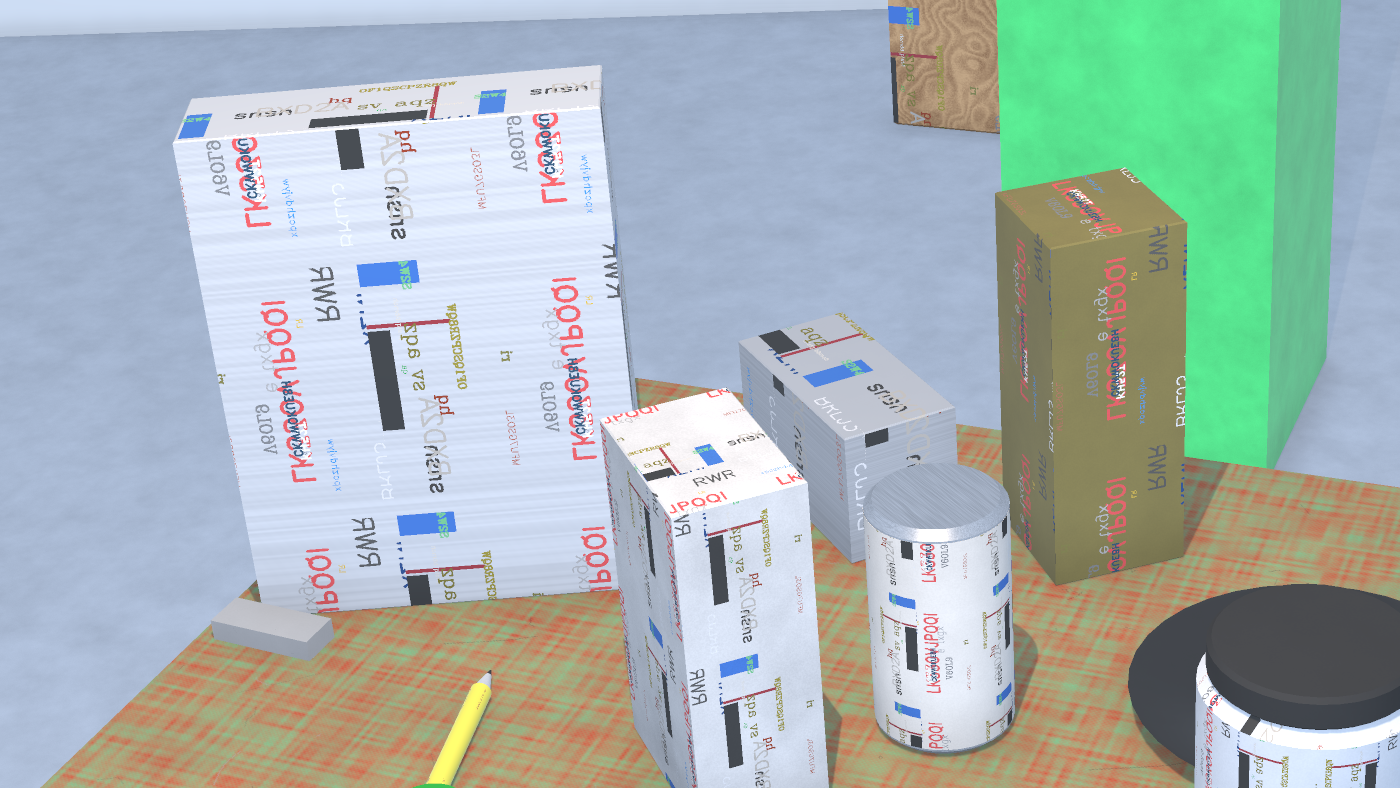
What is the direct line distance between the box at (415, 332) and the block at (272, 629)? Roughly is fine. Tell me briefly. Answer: 0.2 meters
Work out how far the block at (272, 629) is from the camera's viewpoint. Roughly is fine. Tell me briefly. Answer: Roughly 1.3 meters.
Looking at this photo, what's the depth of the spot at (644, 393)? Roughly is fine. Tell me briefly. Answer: Close to 1.5 meters.
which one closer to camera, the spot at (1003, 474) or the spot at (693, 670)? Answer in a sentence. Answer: The spot at (693, 670) is nearer.
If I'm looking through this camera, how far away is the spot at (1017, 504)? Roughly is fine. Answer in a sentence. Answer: Its depth is about 1.3 meters.
